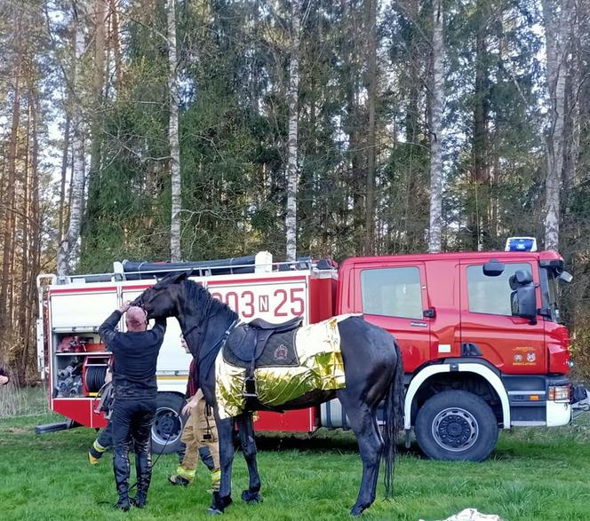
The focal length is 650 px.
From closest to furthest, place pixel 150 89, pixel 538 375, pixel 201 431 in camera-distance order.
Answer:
pixel 201 431, pixel 538 375, pixel 150 89

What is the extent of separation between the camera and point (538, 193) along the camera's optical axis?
60.1 feet

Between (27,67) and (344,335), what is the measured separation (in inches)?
736

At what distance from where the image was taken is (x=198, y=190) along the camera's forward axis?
1802 centimetres

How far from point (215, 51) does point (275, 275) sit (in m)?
10.4

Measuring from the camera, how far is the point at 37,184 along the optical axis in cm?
2514

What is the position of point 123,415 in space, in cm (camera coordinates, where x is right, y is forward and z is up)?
(-155, 588, -140)

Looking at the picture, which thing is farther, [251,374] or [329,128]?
[329,128]

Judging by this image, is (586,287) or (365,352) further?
(586,287)

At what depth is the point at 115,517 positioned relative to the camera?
549cm

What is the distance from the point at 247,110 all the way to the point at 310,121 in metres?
1.97

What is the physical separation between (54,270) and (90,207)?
808cm

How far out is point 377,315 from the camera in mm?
8531

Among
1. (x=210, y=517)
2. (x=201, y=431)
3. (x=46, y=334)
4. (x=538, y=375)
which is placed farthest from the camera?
(x=46, y=334)

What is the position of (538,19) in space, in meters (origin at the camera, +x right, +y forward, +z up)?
(7.26, 19.47, 7.19)

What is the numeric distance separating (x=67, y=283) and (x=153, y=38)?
1018 cm

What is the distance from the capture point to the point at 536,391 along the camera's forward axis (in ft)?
26.4

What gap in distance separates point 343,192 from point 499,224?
462cm

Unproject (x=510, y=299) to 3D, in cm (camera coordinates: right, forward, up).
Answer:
(269, 814, -49)

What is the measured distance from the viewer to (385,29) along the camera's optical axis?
20.5m

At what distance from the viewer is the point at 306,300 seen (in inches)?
344

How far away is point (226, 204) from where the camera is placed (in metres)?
18.5
